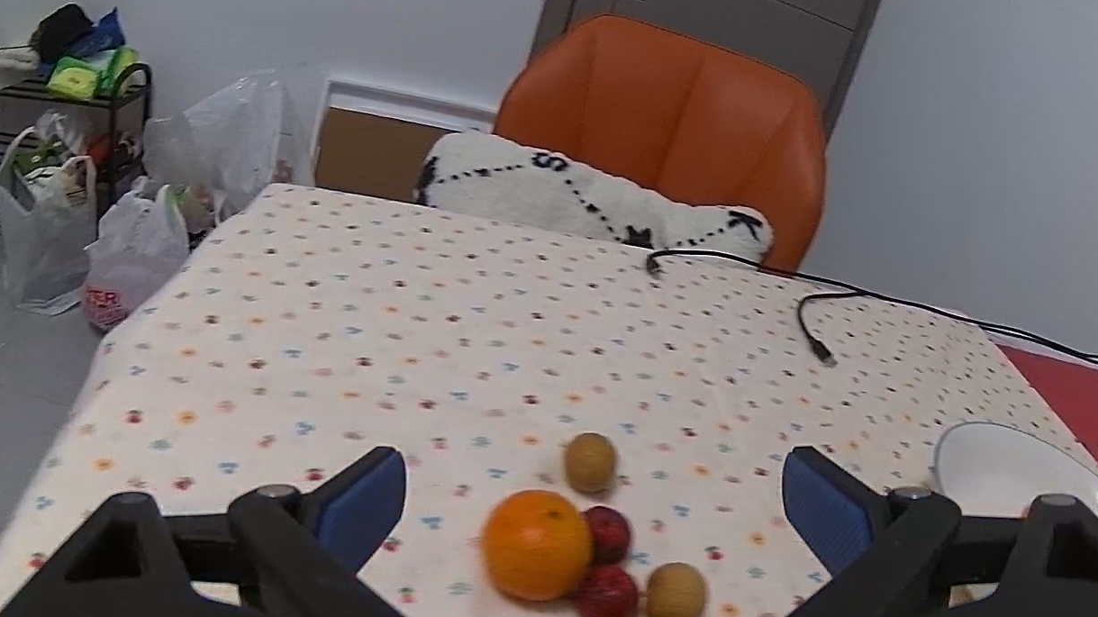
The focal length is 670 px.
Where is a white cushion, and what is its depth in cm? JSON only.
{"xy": [586, 196], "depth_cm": 86.8}
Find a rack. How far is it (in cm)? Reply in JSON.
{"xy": [58, 92], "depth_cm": 116.8}
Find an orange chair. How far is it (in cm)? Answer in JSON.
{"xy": [676, 120], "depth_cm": 96.4}
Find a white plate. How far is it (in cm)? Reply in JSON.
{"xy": [992, 462], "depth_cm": 37.3}
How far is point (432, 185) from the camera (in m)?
0.850
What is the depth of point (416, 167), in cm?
159.9
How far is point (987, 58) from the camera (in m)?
1.236
